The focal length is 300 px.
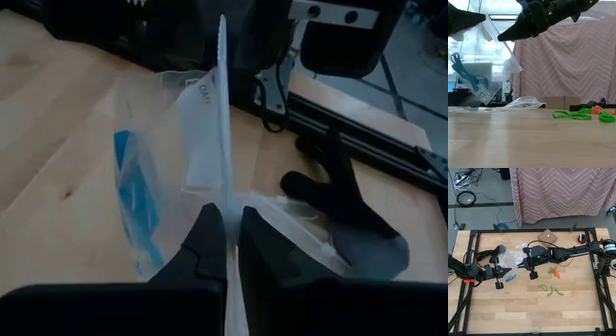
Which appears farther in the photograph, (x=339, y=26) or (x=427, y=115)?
(x=427, y=115)

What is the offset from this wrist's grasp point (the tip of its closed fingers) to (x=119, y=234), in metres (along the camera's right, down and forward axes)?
(-0.099, 0.044, 0.168)

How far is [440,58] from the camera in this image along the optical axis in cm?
349.1

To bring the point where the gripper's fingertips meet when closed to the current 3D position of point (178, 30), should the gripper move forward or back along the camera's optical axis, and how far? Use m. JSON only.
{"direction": "forward", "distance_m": 0.037}

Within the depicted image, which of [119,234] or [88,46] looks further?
[88,46]

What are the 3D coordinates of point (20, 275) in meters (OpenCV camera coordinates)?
(-0.163, 0.086, 0.227)

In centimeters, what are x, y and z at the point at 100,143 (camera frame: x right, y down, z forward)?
(-13.9, -2.7, 33.1)

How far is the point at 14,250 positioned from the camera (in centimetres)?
23.6

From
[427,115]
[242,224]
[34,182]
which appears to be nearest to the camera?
[242,224]

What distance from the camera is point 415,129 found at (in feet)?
2.041

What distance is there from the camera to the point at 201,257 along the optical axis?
0.224ft

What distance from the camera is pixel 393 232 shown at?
325mm

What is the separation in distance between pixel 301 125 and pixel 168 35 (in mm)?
337

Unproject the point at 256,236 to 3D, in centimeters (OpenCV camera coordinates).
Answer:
(0.8, 1.8, 8.0)

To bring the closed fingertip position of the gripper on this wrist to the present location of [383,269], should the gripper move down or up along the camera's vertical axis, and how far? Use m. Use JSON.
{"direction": "down", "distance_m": 0.085}

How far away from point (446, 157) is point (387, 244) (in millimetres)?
2288

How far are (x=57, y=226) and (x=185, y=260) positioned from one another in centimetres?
24.2

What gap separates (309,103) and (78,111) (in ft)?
1.141

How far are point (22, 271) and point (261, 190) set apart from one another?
26.0 cm

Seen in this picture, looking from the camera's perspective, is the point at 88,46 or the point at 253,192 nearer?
the point at 253,192

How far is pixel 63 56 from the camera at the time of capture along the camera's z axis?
1.303ft

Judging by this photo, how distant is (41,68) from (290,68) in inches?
15.07

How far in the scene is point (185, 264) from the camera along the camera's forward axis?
0.065 metres

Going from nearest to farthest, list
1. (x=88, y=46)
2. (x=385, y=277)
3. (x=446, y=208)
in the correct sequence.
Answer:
1. (x=385, y=277)
2. (x=88, y=46)
3. (x=446, y=208)

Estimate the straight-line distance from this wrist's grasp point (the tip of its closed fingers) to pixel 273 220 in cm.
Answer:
25.0

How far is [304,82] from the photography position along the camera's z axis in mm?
574

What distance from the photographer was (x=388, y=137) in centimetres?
52.4
